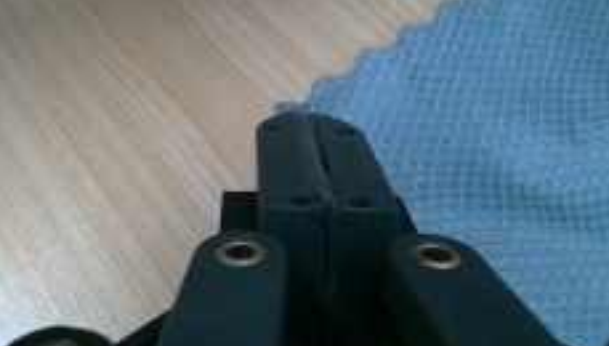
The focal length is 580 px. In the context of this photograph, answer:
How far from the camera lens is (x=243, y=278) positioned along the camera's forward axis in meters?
0.069

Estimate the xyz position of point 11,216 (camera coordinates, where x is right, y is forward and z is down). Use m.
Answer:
(-0.069, 0.132, 0.010)

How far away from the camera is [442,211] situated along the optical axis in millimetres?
141

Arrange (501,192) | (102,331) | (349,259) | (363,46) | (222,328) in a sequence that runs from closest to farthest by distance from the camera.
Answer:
(222,328), (349,259), (102,331), (501,192), (363,46)

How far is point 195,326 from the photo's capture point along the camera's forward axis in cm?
6.1

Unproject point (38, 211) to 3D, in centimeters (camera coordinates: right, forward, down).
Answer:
(-6.3, 13.3, 0.9)

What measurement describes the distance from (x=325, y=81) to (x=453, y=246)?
8.8 centimetres

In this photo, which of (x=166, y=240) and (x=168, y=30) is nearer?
(x=166, y=240)

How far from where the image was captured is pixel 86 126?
14.5 centimetres

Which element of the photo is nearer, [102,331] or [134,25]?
[102,331]

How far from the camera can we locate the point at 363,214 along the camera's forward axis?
0.080 meters

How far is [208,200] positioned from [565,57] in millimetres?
109

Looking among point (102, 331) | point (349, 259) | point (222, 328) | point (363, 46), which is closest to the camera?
point (222, 328)

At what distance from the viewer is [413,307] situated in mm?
68

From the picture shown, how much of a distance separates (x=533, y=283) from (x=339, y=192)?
0.069 m

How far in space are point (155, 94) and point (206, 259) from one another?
9.1cm

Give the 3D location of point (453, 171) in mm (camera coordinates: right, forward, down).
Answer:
(37, 147, -1)

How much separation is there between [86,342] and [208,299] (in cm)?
1.4

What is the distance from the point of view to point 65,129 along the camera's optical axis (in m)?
0.145

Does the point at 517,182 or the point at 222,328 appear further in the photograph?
the point at 517,182

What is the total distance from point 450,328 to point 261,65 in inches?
4.36

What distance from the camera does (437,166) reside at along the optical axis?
147 mm

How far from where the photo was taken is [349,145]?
0.326ft
